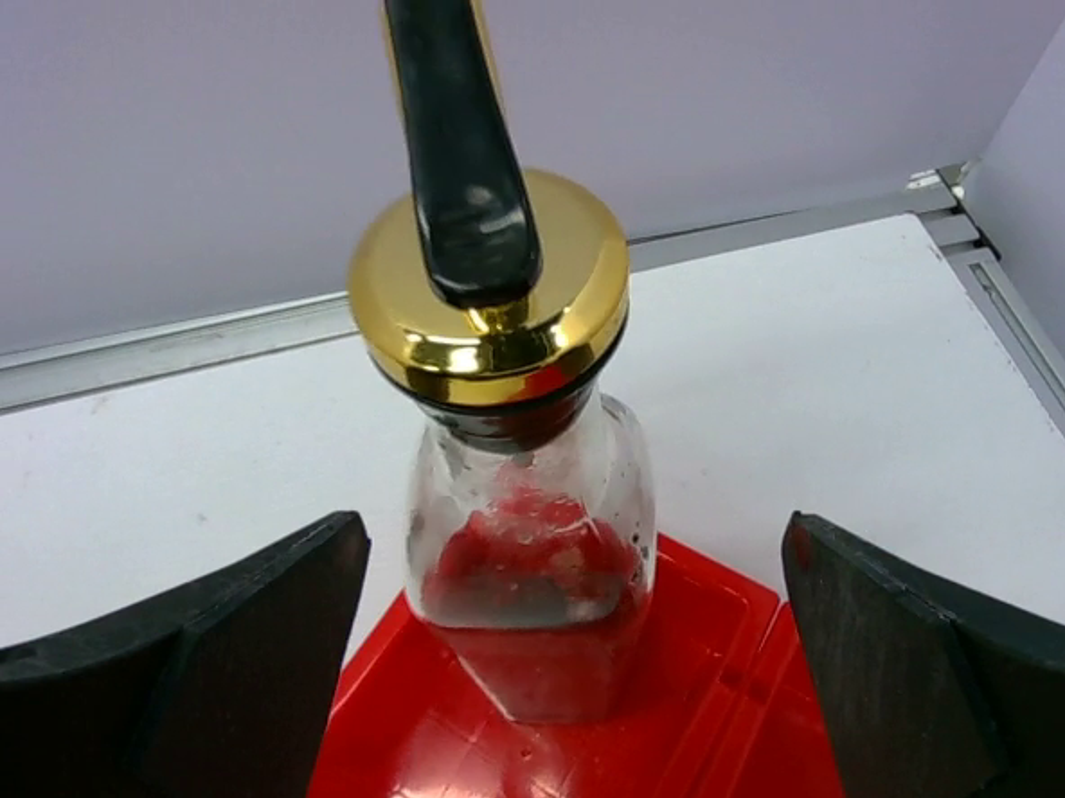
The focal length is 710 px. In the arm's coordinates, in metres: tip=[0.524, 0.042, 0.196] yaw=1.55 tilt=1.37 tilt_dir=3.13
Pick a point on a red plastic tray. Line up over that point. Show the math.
Red plastic tray: pixel (425, 777)
Spot straight below the gripper: (569, 527)
Offset right in the image ~ -0.062 m
Offset up in the image ~ -0.039 m
Image right, in the arm's axes = (cos(yaw), sin(yaw)) = (cos(1.55), sin(1.55)) = (0.021, 1.000)
Image up, in the arm's axes = (-sin(yaw), cos(yaw)) = (-1.000, 0.021)
Move = offset right * image right + offset up * image up = -0.062 * (0.021, 1.000) + (-0.039) * (-1.000, 0.021) = (0.038, -0.063) m
Target = tip + move = (0.524, 0.042) + (0.038, -0.063) = (0.562, -0.021) m
Distance to move = sqrt(0.038**2 + (-0.063)**2) = 0.074 m
Lined up before moving (within 0.02 m)? 0.074 >= 0.02, so no
